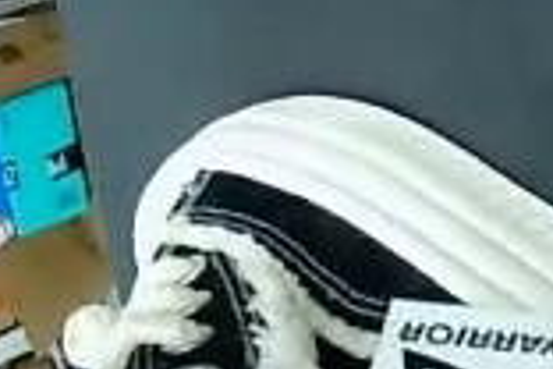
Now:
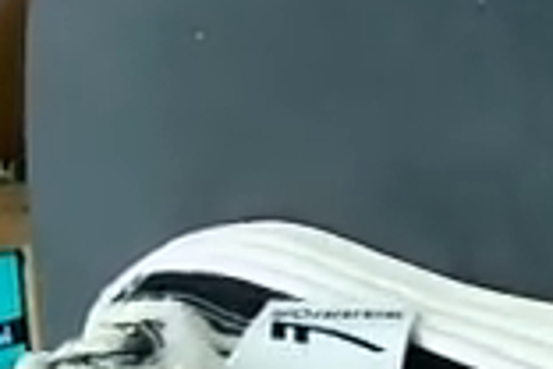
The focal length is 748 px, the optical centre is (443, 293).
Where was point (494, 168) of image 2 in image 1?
out of view
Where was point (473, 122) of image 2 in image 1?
out of view
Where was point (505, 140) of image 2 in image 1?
out of view
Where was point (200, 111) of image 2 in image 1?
out of view
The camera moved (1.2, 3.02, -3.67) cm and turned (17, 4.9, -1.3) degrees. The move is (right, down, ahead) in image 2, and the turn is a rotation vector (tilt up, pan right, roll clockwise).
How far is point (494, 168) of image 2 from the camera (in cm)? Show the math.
Same point in image 1: out of view, so can't triangulate
Depth by eye ≈ 17.1 cm
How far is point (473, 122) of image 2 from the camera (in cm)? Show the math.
Same point in image 1: out of view, so can't triangulate
Depth by eye ≈ 17.3 cm
